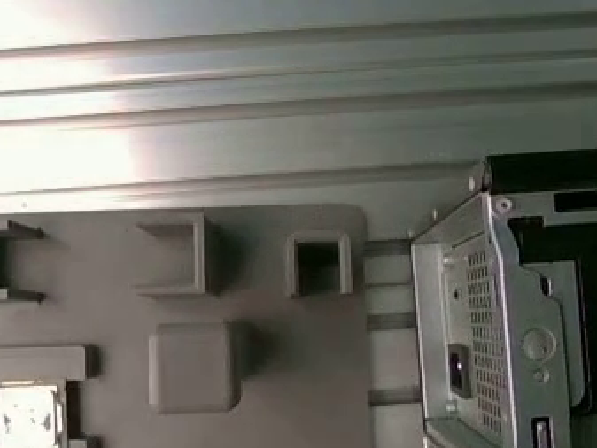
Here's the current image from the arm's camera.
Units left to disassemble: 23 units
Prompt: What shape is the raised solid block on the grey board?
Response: Square with rounded corners

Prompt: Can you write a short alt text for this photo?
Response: A grey fixture board with raised holders sits beside an open metal case on a ribbed metal surface.

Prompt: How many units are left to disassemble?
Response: 23 units

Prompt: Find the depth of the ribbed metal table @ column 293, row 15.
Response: Approximately 39.5 cm.

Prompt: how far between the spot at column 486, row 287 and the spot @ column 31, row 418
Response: Approximately 23.4 cm.

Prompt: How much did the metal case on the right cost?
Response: The photo doesn't show what the metal case cost, so I can't tell.

